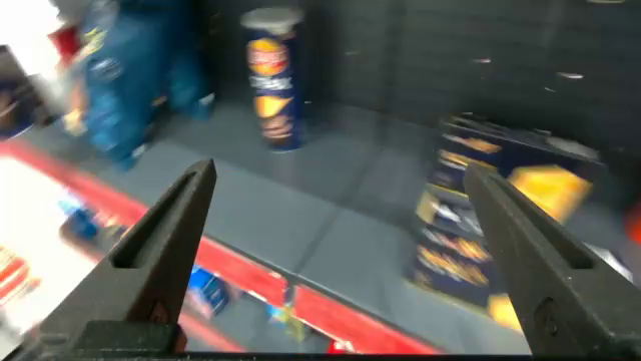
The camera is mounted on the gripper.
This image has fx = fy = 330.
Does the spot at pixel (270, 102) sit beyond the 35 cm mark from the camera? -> yes
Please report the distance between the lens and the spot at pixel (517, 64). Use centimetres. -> 40.4
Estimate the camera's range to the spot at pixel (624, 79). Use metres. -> 0.367
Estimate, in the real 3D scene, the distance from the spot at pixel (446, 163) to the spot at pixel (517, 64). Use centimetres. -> 14.7
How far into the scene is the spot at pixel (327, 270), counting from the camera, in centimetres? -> 38.0
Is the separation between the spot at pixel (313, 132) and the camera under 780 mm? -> yes
